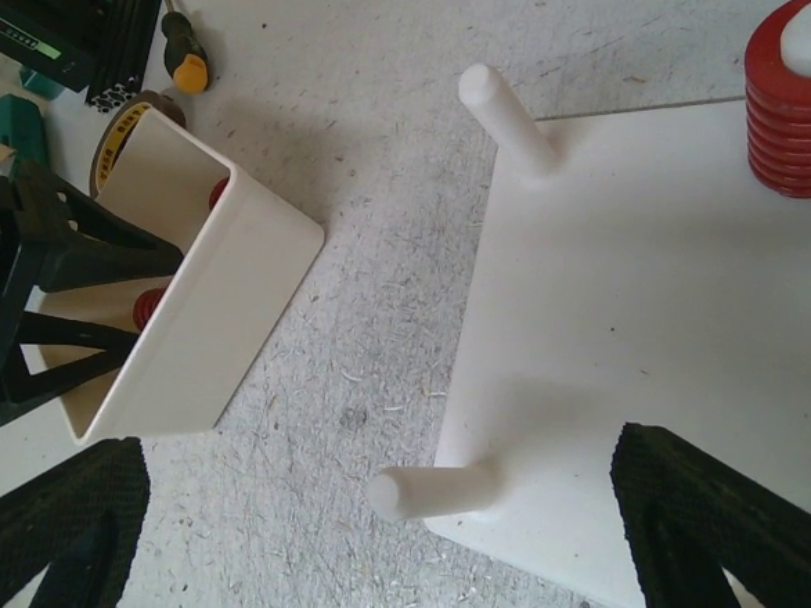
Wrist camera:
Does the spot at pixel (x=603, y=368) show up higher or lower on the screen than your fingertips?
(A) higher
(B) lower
(A)
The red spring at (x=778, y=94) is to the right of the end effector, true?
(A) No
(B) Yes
(B)
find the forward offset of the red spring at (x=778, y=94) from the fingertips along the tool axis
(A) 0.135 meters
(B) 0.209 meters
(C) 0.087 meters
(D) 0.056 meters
(D)
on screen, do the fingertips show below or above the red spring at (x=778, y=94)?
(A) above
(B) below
(B)
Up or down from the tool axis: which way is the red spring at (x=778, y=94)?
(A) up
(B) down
(A)
